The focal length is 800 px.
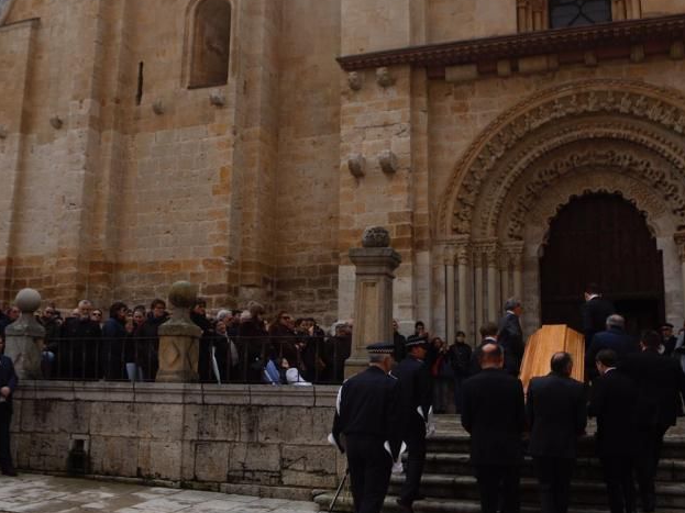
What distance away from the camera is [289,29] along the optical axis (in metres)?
16.4

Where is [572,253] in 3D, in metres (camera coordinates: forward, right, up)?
(13.53, 3.88, 0.06)

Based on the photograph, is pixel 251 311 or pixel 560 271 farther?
pixel 560 271

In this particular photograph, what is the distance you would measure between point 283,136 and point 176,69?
8.54ft

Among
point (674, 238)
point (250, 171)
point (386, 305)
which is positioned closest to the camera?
point (386, 305)

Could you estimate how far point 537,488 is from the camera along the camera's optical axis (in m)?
7.64

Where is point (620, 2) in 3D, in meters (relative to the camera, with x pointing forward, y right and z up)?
(13.66, 4.76, 4.35)

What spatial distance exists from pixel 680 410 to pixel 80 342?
25.3 feet

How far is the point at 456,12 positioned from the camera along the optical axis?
1446 centimetres

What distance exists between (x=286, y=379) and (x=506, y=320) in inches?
110

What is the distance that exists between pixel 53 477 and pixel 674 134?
33.9 ft

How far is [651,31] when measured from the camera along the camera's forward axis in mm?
12380

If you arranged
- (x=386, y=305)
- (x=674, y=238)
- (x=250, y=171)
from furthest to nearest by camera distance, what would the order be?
(x=250, y=171)
(x=674, y=238)
(x=386, y=305)

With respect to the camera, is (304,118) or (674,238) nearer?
(674,238)

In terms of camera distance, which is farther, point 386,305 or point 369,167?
point 369,167

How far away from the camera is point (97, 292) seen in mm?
15315

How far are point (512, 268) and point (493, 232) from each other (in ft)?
2.27

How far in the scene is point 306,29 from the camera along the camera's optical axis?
53.4 ft

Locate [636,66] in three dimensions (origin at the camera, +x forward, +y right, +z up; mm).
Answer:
(12832, 4713, 3057)

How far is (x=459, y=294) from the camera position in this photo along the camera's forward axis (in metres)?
13.1

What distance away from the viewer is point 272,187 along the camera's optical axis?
1562 centimetres

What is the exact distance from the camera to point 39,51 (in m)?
17.3

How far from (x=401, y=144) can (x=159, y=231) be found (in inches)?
201
